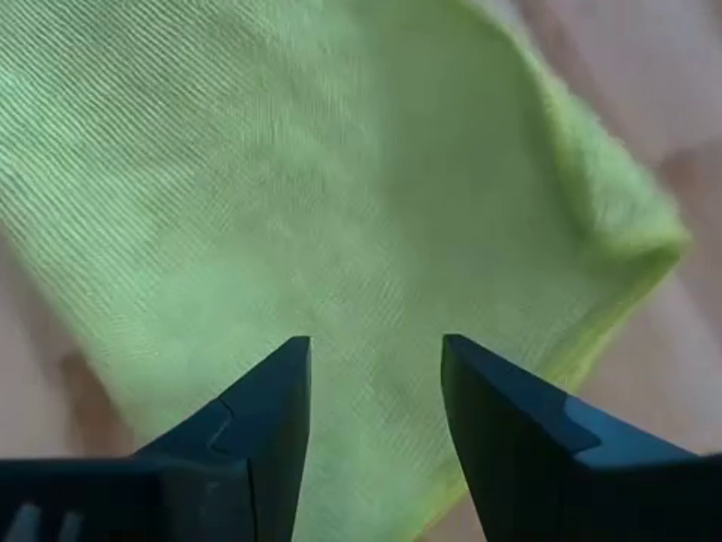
How far into the scene is the spot at pixel [91, 372], counting from the camera, in cm? Reply in plain English. -> 14.2 cm, roughly.
distance the spot at pixel [91, 372] and the spot at pixel [513, 334]
Report lengths in cm. Reply in plain English. -> ~12.4 cm
From this vantage point, how far off is the spot at pixel [578, 234], in cm? Reply in plain English. -> Close to 13.7 cm.
